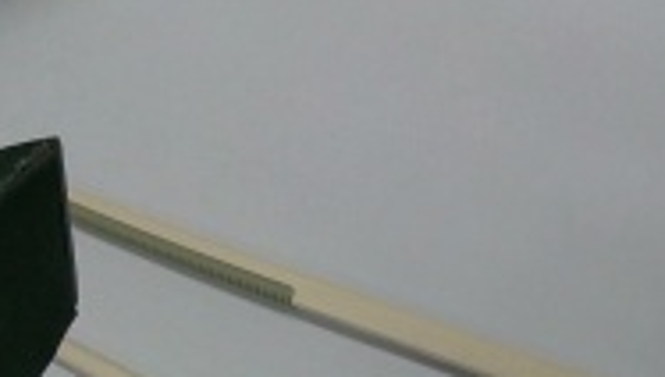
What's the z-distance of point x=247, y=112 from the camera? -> 34.1 cm
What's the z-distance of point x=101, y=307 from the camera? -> 27.5 cm
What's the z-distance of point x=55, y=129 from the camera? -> 35.3 cm
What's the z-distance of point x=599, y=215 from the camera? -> 26.8 cm
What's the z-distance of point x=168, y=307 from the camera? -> 27.0 cm
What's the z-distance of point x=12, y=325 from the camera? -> 7.8 cm
